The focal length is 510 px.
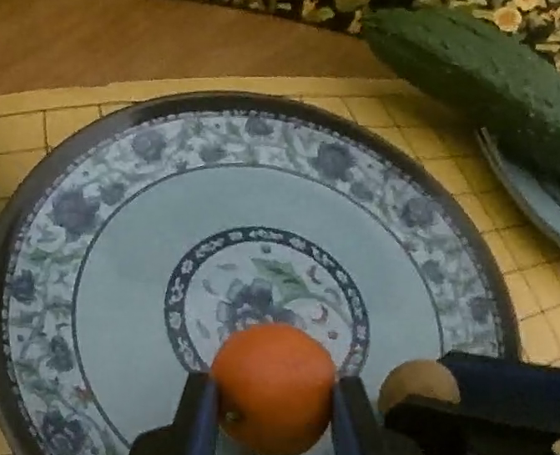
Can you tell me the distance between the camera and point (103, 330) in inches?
5.62

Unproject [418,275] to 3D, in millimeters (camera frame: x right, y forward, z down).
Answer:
(53, 189, 18)

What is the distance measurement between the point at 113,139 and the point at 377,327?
115mm

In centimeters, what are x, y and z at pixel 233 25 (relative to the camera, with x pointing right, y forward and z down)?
(-2.6, 27.8, -11.7)

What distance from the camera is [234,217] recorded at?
18.2 cm

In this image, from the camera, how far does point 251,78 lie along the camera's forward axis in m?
0.246

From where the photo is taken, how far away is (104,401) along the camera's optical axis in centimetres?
13.0

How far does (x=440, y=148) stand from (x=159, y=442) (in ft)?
0.697

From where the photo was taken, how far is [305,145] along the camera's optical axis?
20.6 centimetres

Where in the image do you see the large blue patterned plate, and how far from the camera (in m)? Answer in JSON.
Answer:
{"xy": [124, 224], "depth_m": 0.167}

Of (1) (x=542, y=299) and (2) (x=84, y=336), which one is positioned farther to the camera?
(1) (x=542, y=299)

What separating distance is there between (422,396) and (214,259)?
83 millimetres

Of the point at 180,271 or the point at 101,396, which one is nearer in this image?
the point at 101,396

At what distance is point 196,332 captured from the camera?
0.152 meters

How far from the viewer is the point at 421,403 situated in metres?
0.118

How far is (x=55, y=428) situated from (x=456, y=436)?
0.101m

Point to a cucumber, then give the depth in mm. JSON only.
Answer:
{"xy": [542, 124], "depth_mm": 221}

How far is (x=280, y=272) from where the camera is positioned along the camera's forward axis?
174mm

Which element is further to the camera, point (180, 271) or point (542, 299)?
point (542, 299)
